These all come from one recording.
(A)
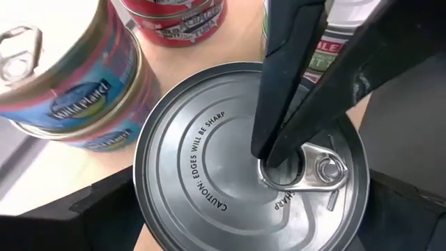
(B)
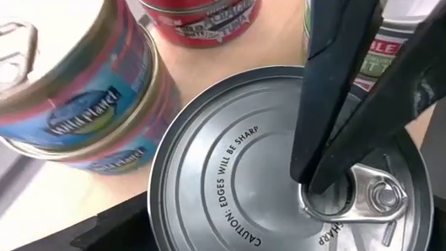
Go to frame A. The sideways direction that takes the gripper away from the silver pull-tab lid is right.
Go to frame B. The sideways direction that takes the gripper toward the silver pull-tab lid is left.
